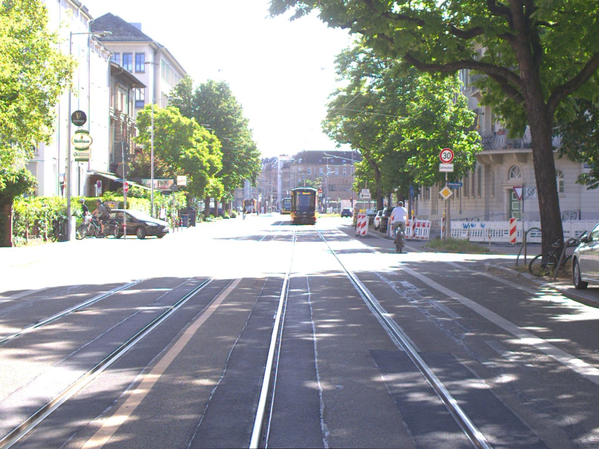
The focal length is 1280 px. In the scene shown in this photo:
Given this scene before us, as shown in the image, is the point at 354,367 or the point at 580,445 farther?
the point at 354,367

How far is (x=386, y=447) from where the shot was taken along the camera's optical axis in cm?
823

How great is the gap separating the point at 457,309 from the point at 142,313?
479 centimetres

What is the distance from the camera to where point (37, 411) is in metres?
9.53

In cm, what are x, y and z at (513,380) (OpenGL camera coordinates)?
(195, -141, -1168)

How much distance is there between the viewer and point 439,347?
47.2 ft

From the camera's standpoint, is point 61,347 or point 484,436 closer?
point 484,436

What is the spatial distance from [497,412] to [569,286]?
16722 mm

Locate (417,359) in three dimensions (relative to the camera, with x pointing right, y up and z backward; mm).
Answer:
(1197, -1365, -13035)

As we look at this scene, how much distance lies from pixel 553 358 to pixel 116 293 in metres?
10.6

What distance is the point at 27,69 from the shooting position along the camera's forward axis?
3439cm

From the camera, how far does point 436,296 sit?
2225 centimetres

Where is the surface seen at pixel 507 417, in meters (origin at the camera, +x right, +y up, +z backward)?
(1.54, -1.43, -9.55)

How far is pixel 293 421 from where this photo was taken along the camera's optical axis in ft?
30.4

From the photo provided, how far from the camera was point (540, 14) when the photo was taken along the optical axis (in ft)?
101

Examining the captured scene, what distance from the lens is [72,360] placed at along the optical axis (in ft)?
41.6

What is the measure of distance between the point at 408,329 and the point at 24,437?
840 centimetres

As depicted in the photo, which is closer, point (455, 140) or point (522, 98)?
point (522, 98)

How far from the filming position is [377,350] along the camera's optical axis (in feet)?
45.5

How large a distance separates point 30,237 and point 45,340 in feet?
103

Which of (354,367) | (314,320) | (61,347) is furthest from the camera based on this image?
(314,320)

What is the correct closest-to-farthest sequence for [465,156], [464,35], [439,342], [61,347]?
[61,347], [439,342], [464,35], [465,156]

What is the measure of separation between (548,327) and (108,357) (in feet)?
21.8
